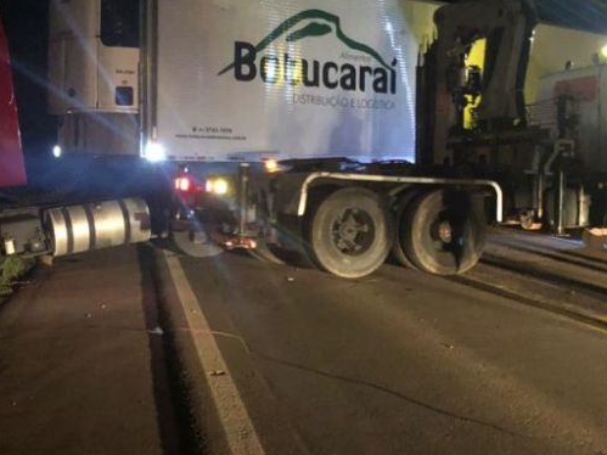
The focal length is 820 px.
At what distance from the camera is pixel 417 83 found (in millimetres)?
12123

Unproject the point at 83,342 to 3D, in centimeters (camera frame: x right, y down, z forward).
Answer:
(-175, 91, 655)

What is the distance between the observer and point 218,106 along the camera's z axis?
394 inches

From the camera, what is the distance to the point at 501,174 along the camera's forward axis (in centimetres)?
1038

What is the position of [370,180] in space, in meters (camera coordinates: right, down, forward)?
(0.79, -0.55, 9.63)

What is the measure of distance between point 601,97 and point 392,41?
299 cm

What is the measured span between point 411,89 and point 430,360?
6.72 metres

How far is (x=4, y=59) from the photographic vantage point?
930 cm

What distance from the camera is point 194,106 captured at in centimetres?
983

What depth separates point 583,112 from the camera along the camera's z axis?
1140 centimetres

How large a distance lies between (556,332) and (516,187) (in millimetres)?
3764

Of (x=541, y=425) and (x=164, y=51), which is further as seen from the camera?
(x=164, y=51)

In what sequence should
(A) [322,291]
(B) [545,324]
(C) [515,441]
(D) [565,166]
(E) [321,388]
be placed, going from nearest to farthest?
1. (C) [515,441]
2. (E) [321,388]
3. (B) [545,324]
4. (A) [322,291]
5. (D) [565,166]

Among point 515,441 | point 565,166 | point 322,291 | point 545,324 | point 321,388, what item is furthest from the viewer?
point 565,166

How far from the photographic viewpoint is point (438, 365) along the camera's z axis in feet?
19.6

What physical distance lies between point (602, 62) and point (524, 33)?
138 cm

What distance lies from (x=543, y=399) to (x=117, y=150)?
6.37 m

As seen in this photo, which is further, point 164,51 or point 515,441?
point 164,51

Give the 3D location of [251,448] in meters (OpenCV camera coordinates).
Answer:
(-0.27, 1.16, 4.34)

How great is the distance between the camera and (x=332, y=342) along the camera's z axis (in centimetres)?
660

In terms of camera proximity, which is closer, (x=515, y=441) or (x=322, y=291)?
(x=515, y=441)

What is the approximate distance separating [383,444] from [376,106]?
7.74 metres

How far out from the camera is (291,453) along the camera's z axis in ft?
14.2
